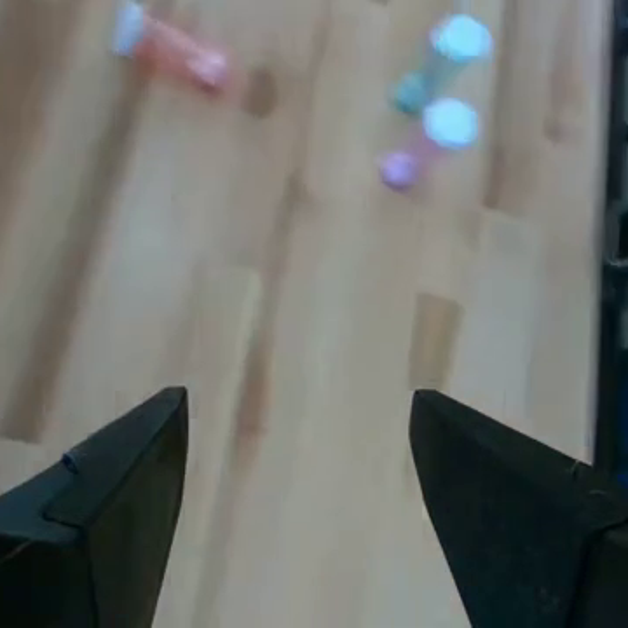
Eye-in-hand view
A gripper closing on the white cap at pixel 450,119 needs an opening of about 2.9 centimeters.
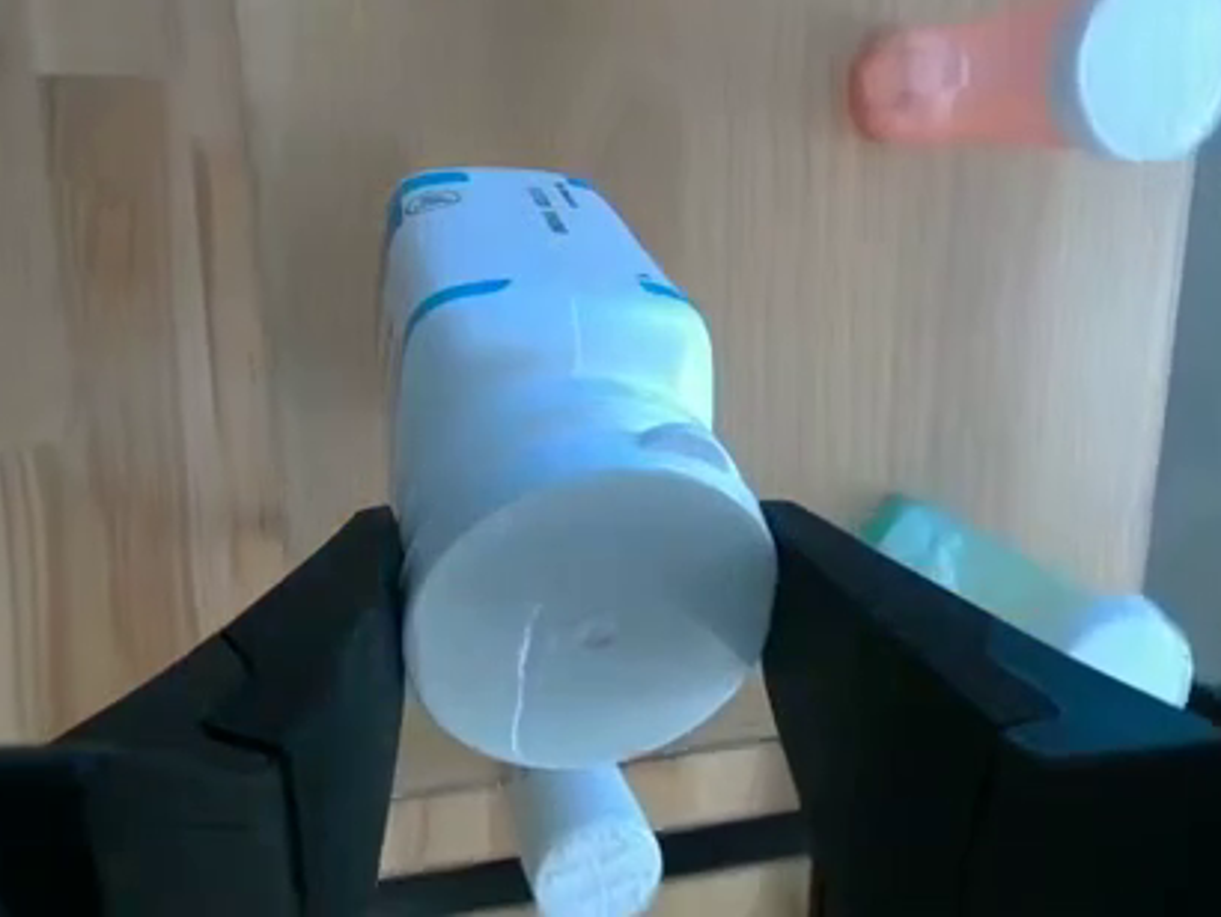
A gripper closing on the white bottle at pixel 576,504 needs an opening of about 3.5 centimeters.
